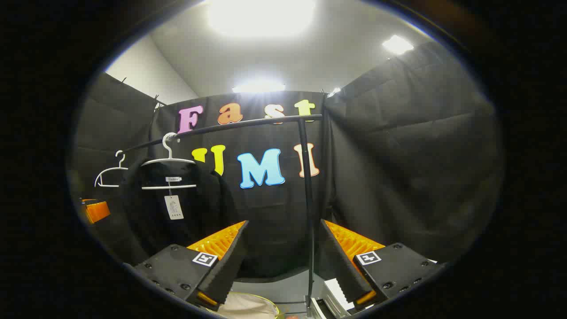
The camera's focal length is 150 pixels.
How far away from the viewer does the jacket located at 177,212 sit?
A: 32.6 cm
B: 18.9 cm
A
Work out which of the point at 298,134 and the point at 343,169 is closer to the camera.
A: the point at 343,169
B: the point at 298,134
A
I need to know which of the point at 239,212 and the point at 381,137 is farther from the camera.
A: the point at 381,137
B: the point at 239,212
B
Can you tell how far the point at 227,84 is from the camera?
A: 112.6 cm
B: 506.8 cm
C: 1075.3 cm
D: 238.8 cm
D
